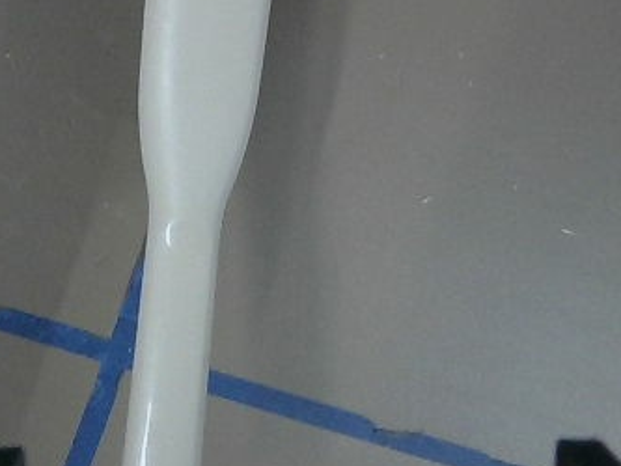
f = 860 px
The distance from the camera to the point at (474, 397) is 14.3 in.
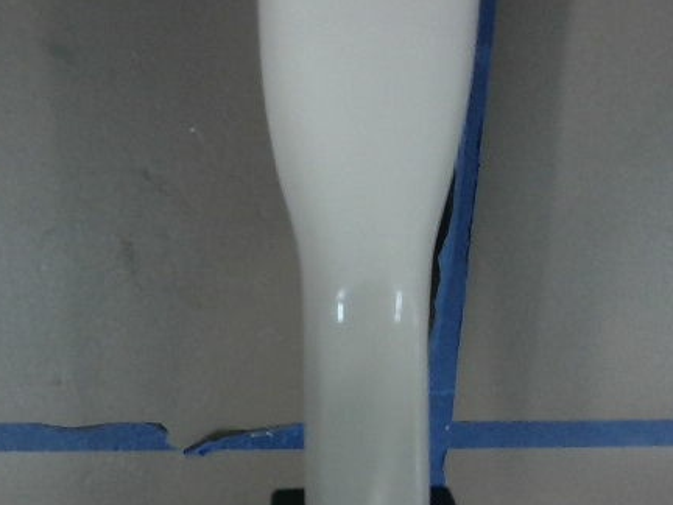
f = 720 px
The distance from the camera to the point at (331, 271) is 5.2 in.
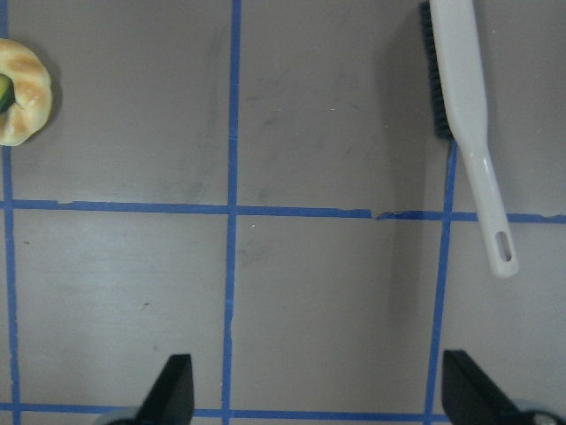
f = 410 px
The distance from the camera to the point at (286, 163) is 17.4 in.
